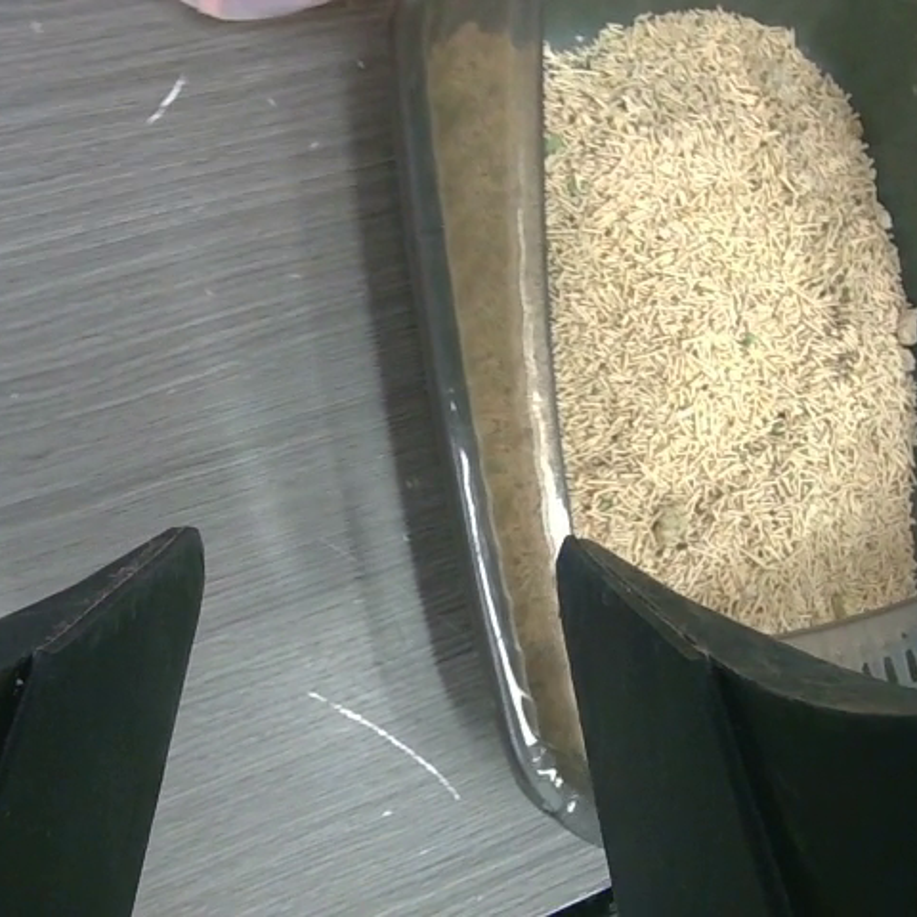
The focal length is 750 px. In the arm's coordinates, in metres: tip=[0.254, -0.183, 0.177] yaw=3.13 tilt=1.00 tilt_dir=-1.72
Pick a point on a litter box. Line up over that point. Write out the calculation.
Litter box: at (898, 56)
Going straight down, the gripper lands at: (295, 542)
Gap right in the image ≈ 0.252 m
Gap up in the image ≈ 0.215 m
Image right, in the arm's axes = (cos(yaw), sin(yaw)) = (cos(3.13), sin(3.13)) = (-1.000, 0.012)
Image up, in the arm's axes = (-sin(yaw), cos(yaw)) = (-0.012, -1.000)
Move = gap right · image right + gap up · image up = 0.252 · (-1.000, 0.012) + 0.215 · (-0.012, -1.000) = (-0.255, -0.212) m
Target = tip + move = (0.254, -0.183) + (-0.255, -0.212) = (-0.001, -0.395) m
Length of the move = √((-0.255)² + (-0.212)²) = 0.332 m
Lined up before moving (within 0.02 m)? 0.332 ≥ 0.02, so no
